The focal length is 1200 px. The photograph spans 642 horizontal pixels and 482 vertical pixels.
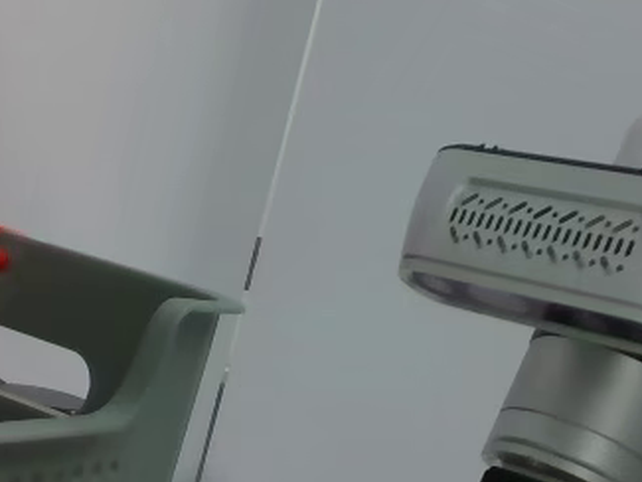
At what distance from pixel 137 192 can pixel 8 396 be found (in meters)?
0.33

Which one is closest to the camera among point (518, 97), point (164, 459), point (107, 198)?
point (164, 459)

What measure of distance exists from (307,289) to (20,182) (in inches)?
12.29

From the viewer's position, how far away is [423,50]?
36.52 inches

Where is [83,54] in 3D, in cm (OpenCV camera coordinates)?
(-13.7, -10.7, 70.6)

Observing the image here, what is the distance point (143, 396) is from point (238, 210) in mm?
566

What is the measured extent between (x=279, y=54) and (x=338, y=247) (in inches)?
6.02

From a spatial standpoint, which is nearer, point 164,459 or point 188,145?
point 164,459

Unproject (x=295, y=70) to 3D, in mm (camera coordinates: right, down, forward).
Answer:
(-20, -132, 943)

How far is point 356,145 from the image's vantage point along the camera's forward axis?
3.078ft

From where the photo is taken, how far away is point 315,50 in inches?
37.56

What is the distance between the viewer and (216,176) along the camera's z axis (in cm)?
87.2

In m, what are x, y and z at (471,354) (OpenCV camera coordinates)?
(0.113, 0.085, 0.898)

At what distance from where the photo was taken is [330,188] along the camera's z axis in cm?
94.2

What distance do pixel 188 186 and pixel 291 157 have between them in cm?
13.5

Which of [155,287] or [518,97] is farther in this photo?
[518,97]

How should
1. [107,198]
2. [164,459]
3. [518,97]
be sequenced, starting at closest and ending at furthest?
[164,459]
[107,198]
[518,97]

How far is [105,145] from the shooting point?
2.445ft

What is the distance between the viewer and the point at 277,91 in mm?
925

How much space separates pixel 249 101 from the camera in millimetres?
891

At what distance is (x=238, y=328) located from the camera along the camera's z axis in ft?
3.14

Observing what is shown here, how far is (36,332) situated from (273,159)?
19.37 inches
